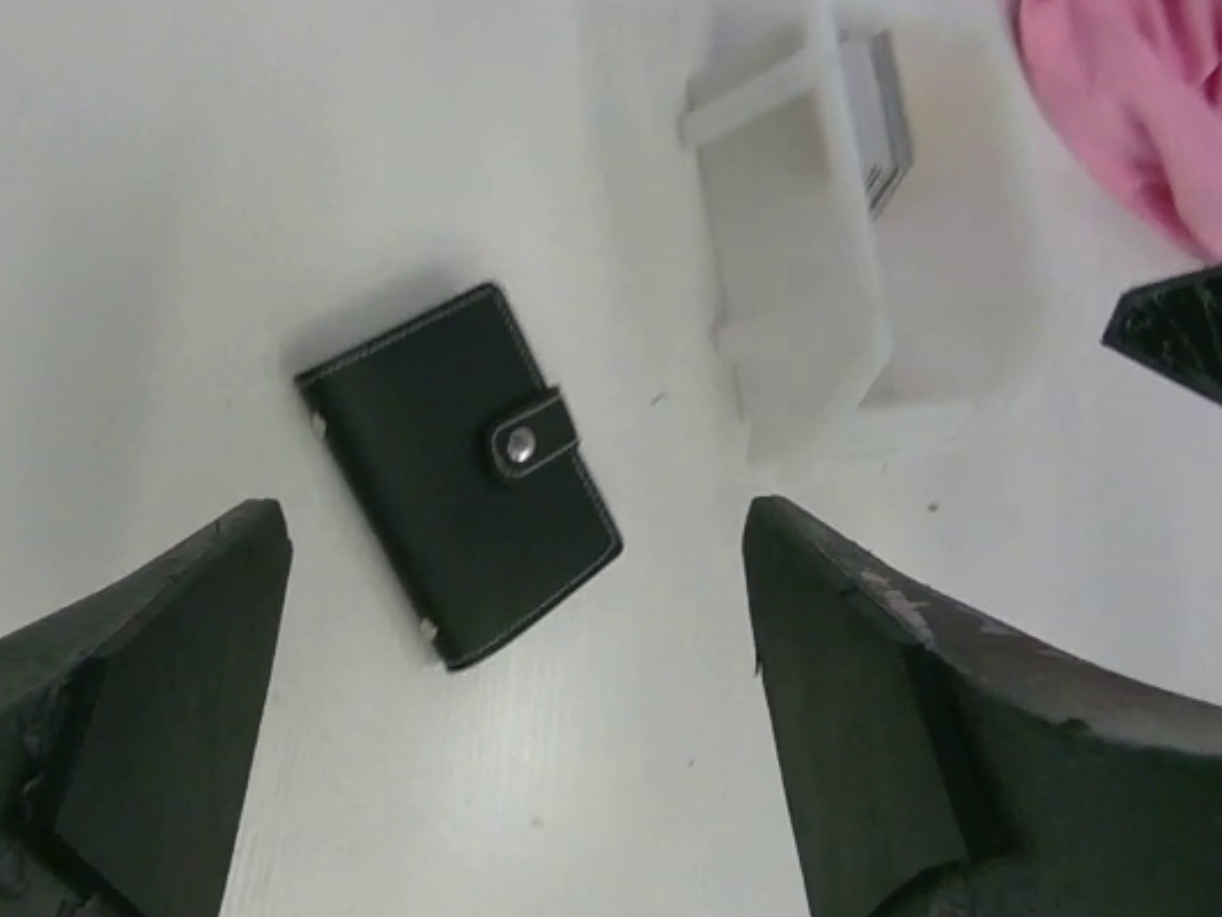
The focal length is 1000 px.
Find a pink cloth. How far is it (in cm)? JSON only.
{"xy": [1184, 83], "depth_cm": 55.6}
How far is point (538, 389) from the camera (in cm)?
33.4
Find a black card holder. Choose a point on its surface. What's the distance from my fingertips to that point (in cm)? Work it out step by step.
Where the fingertips would meet: pixel (515, 520), depth ≈ 14.9 cm
Black card holder: pixel (435, 403), depth ≈ 31.2 cm
Ahead = object depth − fingertip depth = 31.2 − 14.9 = 16.3 cm
Right of the fingertips ≈ -2.7 cm
Down from the fingertips ≈ -1.6 cm
Straight-line distance = √(ahead² + right² + down²) = √(16.3² + (-2.7)² + (-1.6)²) = 16.6 cm
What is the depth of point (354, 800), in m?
0.299
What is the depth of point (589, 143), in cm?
38.5
